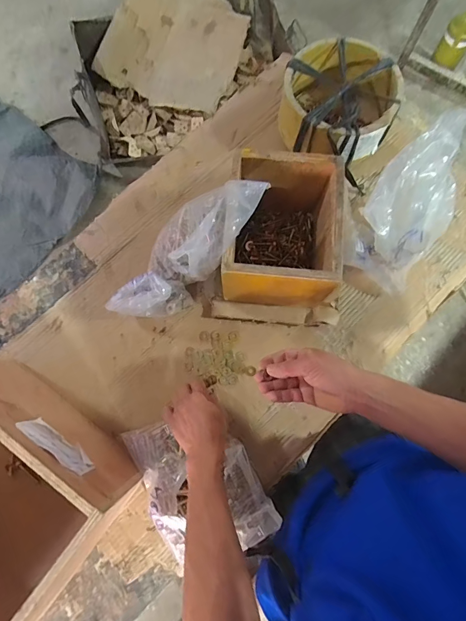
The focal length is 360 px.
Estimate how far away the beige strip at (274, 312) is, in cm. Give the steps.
Edge pixels: (210, 310), (339, 316)
Real span ≈ 24.1 cm
Span in the image = √((339 − 210)² + (316 − 310)²) = 129 px
Depth = focal length × real span ÷ span in the image = 360 × 24.1 ÷ 129 = 67.3 cm
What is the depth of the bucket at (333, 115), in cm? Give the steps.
Edge pixels: (361, 41), (308, 152)
Real span ≈ 23.9 cm
Span in the image = √((361 − 308)² + (152 − 41)²) = 123 px
Depth = focal length × real span ÷ span in the image = 360 × 23.9 ÷ 123 = 70.0 cm
